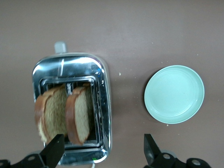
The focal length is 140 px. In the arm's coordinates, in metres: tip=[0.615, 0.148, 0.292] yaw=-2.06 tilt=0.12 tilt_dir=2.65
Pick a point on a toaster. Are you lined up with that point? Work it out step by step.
Toaster: pixel (105, 104)
Spot straight below the gripper: (108, 103)
Offset right in the image ≈ -0.006 m
Offset up in the image ≈ -0.002 m
Image right, in the arm's axes = (cos(yaw), sin(yaw)) = (cos(-2.06), sin(-2.06)) = (-0.470, -0.883)
Image up, in the arm's axes = (-sin(yaw), cos(yaw)) = (0.883, -0.470)
Move = offset right × image right + offset up × image up = -0.006 × (-0.470, -0.883) + (-0.002) × (0.883, -0.470) = (0.001, 0.006) m
Goal = tip + move = (0.615, 0.148) + (0.001, 0.006) = (0.616, 0.154) m
Distance to move = √(0.001² + 0.006²) = 0.006 m
Lined up (within 0.02 m)? 0.006 < 0.02, so yes
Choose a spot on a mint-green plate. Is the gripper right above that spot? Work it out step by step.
Mint-green plate: pixel (174, 93)
Spot straight below the gripper: (108, 103)
Offset right in the image ≈ 0.220 m
Offset up in the image ≈ -0.032 m (as if seen from straight overhead; perspective puts the point's pixel above the landing spot)
Image right, in the arm's axes = (cos(yaw), sin(yaw)) = (cos(-2.06), sin(-2.06)) = (-0.470, -0.883)
Image up, in the arm's axes = (-sin(yaw), cos(yaw)) = (0.883, -0.470)
Move = offset right × image right + offset up × image up = 0.220 × (-0.470, -0.883) + (-0.032) × (0.883, -0.470) = (-0.132, -0.179) m
Goal = tip + move = (0.615, 0.148) + (-0.132, -0.179) = (0.483, -0.031) m
Distance to move = √((-0.132)² + (-0.179)²) = 0.222 m
Lined up (within 0.02 m)? 0.222 ≥ 0.02, so no
